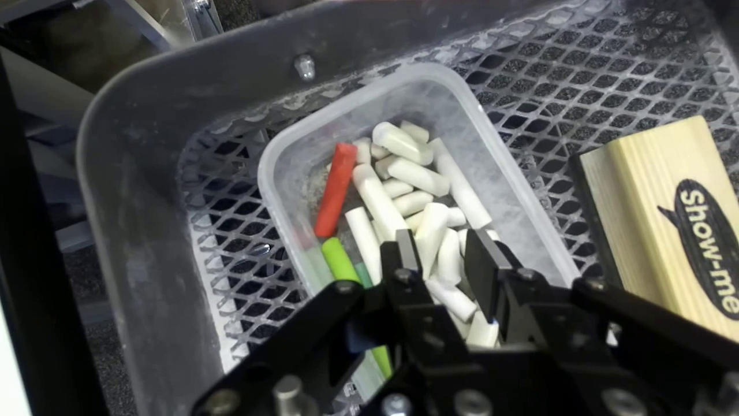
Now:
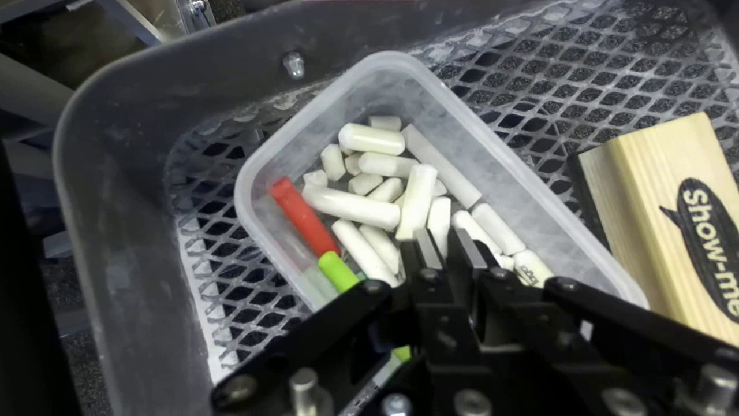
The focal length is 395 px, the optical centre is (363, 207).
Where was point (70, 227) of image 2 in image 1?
[93, 223]
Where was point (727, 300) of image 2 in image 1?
[722, 297]
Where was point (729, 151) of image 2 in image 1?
[726, 152]
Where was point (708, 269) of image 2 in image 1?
[704, 267]
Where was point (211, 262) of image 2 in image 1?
[223, 257]
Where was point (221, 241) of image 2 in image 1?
[233, 237]
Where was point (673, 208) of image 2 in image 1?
[671, 208]
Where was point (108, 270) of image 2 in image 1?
[128, 264]
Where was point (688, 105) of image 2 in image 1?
[687, 108]
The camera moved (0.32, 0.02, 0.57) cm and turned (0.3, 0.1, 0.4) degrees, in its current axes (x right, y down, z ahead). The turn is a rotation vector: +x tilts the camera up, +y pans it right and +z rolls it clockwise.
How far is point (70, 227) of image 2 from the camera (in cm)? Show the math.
Same point in image 1: (93, 223)
Lens distortion: small
Corrected for the turn = (93, 223) rotated by (-0.3, -0.1, -0.4) degrees = (92, 227)
Shift in x = 92 - 70 = 22 px
Pixels from centre = 92 - 363 = -271 px
Depth = (focal length * move right - pixels from centre * move ahead) / shift = (395 * 0.32 - (-271) * 0.57) / 22 = (126.4 - (-154.47)) / 22 = 280.87 / 22 = 12.8 cm
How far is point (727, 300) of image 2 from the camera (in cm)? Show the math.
Same point in image 1: (722, 297)
Lens distortion: small
Corrected for the turn = (722, 297) rotated by (-0.3, -0.1, -0.4) degrees = (722, 297)
Shift in x = 722 - 727 = -5 px, too small to triangulate
Depth ≈ 14.6 cm
